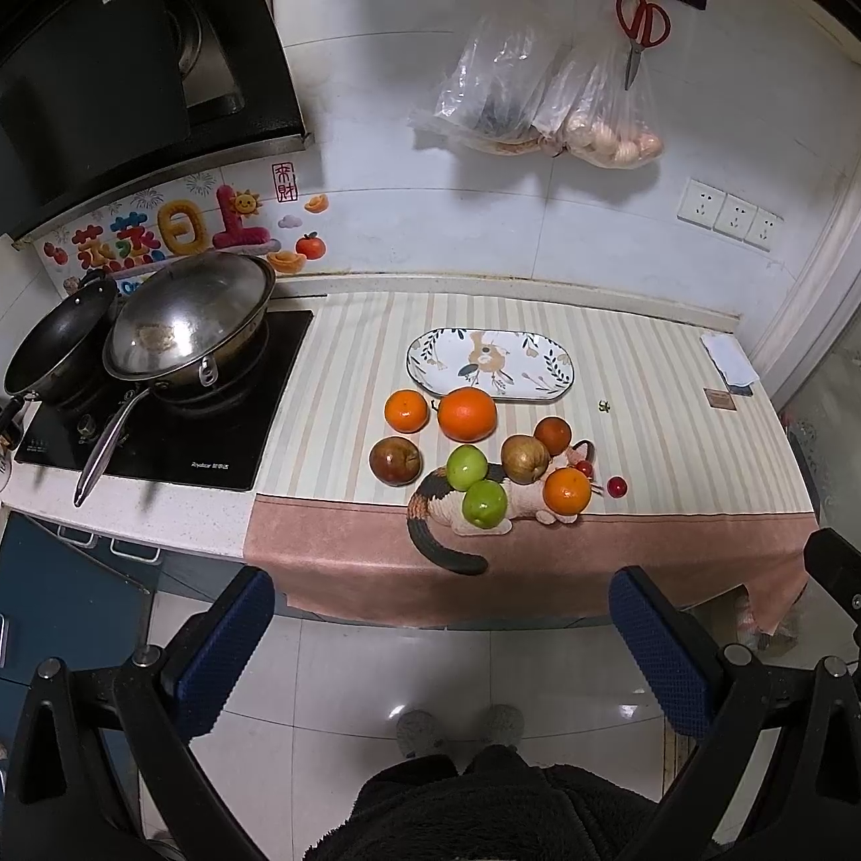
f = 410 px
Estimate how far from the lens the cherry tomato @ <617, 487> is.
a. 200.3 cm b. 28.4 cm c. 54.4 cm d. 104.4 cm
c
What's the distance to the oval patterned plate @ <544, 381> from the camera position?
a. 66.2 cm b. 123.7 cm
a
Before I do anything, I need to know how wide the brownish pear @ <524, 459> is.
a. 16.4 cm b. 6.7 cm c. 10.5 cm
b
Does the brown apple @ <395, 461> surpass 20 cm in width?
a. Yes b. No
b
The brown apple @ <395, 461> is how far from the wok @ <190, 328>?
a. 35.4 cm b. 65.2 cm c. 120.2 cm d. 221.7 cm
a
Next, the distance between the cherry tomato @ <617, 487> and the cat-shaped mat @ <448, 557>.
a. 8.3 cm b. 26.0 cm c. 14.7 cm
b
